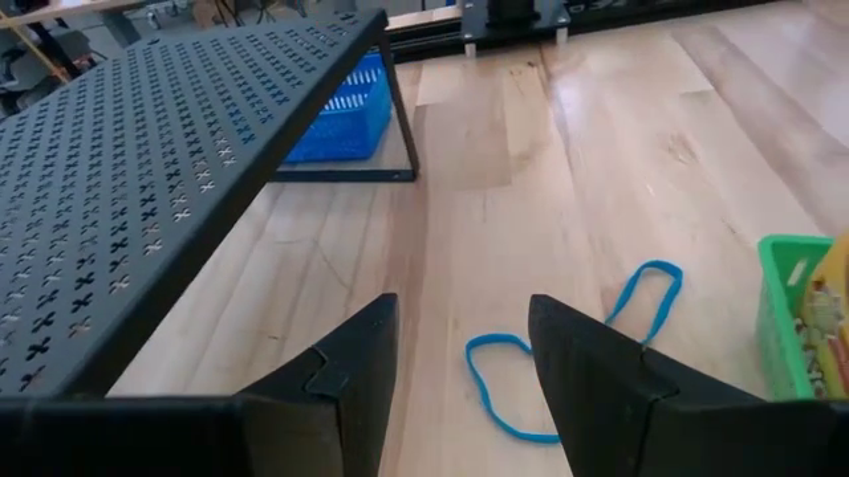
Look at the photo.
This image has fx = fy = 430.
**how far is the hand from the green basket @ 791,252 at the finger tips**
Approx. 17.2 cm

